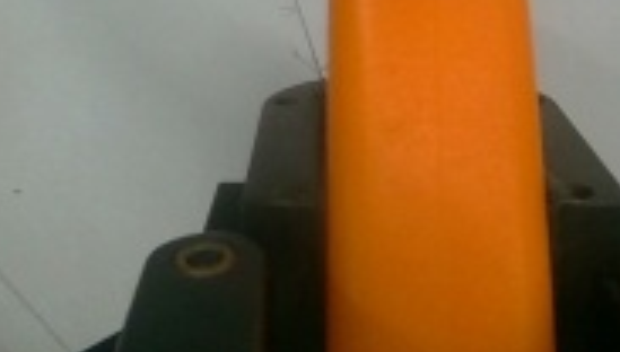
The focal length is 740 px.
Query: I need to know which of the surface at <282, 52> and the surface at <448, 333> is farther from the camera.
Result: The surface at <282, 52>
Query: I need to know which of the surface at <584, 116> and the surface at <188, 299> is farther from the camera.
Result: The surface at <584, 116>
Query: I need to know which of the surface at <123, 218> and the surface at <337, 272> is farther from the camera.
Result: The surface at <123, 218>
